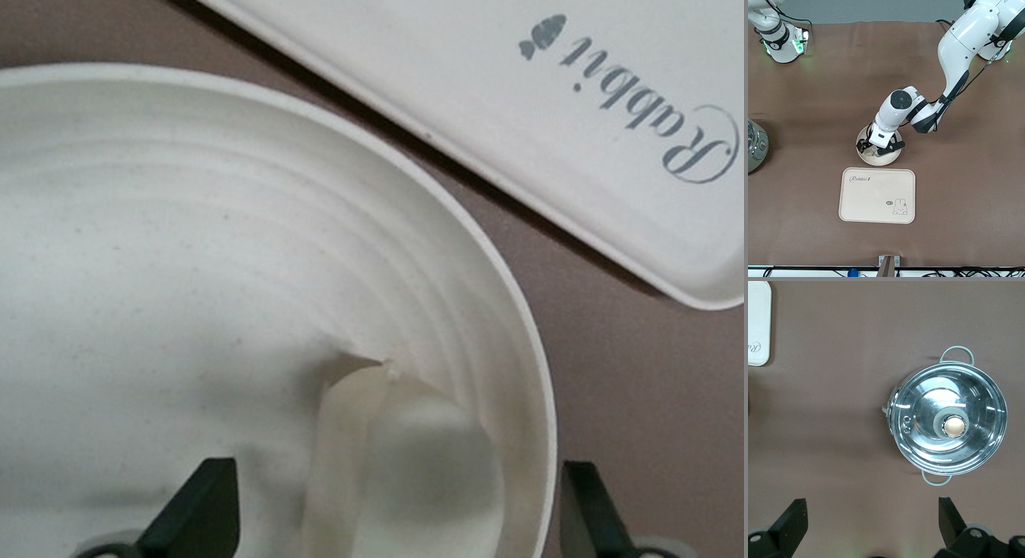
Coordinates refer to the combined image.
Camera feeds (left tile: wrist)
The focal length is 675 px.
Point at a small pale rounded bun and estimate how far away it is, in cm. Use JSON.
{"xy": [399, 516], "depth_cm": 14.7}
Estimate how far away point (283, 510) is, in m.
0.174
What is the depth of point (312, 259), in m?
0.164
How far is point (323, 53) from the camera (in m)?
0.161
